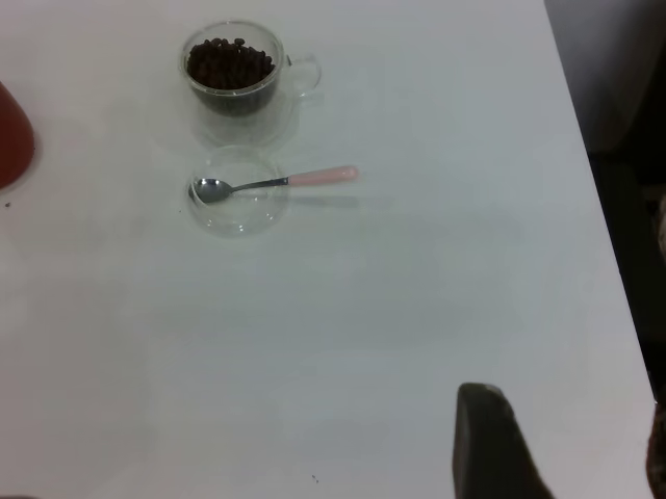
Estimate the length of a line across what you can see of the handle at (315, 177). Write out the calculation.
Actual size ≈ 6.3 cm
Edge pixels: (288, 181), (358, 171)
Size in the image = √((358 - 288)² + (181 - 171)²) = 71 px
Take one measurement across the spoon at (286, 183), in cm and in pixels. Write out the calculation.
Actual size ≈ 14.0 cm
Edge pixels: (195, 191), (354, 178)
Size in the image = √((354 - 195)² + (191 - 178)²) = 160 px
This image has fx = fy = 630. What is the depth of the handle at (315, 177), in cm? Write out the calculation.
Distance = focal length × actual size / size in the image = 630 × 6.3 / 71 = 55.9 cm
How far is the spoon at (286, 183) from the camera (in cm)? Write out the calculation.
Distance = focal length × actual size / size in the image = 630 × 14.0 / 160 = 55.1 cm
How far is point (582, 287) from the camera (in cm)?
51.8
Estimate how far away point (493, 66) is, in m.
0.628
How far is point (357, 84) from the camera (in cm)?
61.3
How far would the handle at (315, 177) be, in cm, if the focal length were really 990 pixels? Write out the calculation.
Distance = focal length × actual size / size in the image = 990 × 6.3 / 71 = 87.8 cm
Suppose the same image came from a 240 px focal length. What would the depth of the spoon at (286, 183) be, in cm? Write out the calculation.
Distance = focal length × actual size / size in the image = 240 × 14.0 / 160 = 21.0 cm
